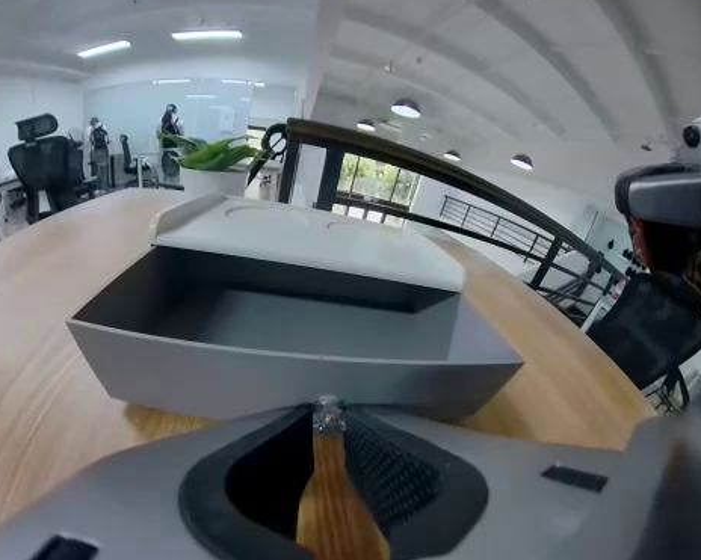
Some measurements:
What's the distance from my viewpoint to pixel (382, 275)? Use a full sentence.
In this image, the depth of pixel (382, 275) is roughly 17.2 centimeters.
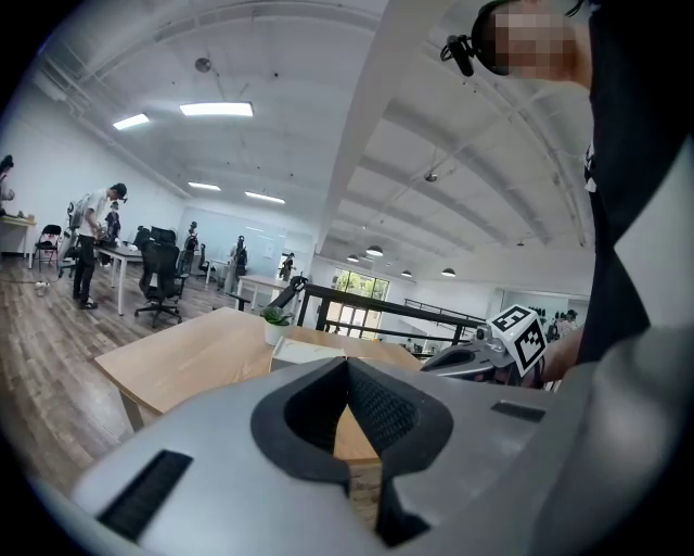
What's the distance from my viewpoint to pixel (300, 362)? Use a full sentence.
In this image, the depth of pixel (300, 362) is roughly 46.5 centimeters.
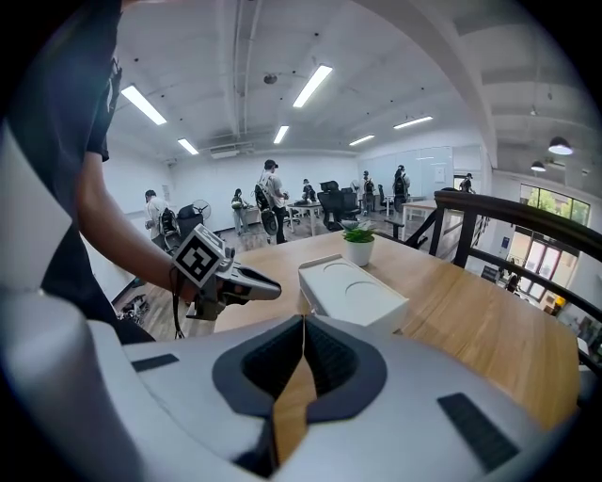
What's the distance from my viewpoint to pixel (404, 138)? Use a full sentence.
In this image, the depth of pixel (404, 138) is roughly 377.7 centimeters.
